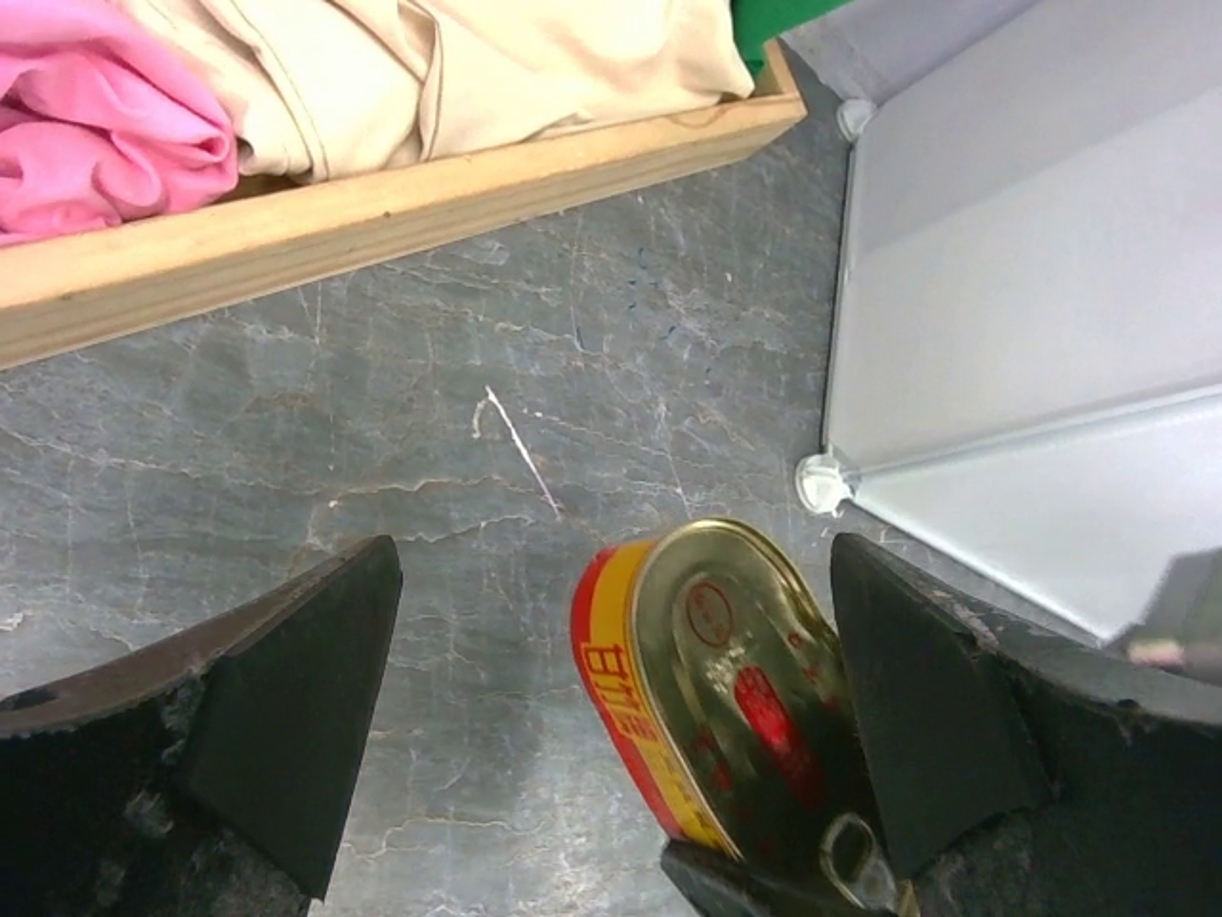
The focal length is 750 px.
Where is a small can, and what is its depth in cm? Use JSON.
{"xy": [707, 650], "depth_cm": 21.6}
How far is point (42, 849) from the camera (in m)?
0.063
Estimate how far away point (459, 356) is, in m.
0.332
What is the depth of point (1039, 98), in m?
0.435
